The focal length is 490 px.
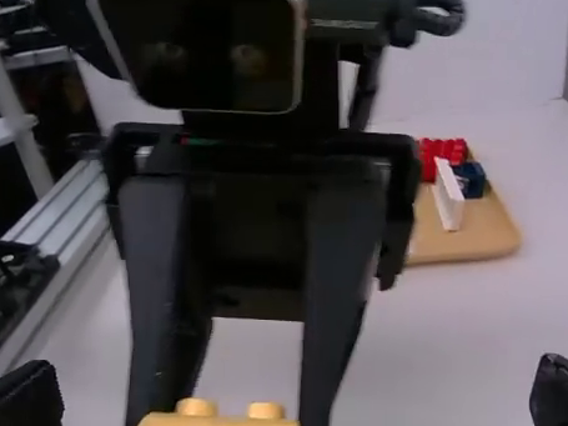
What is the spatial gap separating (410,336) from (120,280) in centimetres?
32.2

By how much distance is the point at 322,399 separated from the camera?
11.0 cm

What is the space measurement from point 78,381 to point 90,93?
0.56 meters

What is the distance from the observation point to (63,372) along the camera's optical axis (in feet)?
1.45

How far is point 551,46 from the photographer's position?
2.441 feet

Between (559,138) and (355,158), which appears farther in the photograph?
(559,138)

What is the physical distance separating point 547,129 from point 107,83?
0.70m

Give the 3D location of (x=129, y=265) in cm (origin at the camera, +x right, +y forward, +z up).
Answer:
(-3.9, 12.5, -1.3)

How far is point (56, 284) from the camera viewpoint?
51.7 cm

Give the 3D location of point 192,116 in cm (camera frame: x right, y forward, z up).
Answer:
(-2.9, 15.5, 3.0)

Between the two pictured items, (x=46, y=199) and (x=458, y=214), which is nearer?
(x=458, y=214)

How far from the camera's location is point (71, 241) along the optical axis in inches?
22.57

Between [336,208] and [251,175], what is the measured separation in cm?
2.6

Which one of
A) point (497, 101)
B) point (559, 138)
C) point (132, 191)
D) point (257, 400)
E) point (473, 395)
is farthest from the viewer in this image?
point (497, 101)

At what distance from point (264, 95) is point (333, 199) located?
0.04 metres

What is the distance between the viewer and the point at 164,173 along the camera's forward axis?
0.14 m

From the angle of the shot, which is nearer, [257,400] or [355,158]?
[355,158]

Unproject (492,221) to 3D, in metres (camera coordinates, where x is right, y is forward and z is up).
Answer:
(0.224, 0.522, -0.009)

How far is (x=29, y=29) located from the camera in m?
1.66

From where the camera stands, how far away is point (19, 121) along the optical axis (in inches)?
42.97

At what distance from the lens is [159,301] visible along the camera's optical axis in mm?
121

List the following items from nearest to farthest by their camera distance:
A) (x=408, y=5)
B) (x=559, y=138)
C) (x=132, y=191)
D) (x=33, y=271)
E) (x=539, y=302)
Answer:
(x=408, y=5) < (x=132, y=191) < (x=539, y=302) < (x=33, y=271) < (x=559, y=138)

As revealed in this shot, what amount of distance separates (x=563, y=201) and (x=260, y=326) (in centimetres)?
36.5
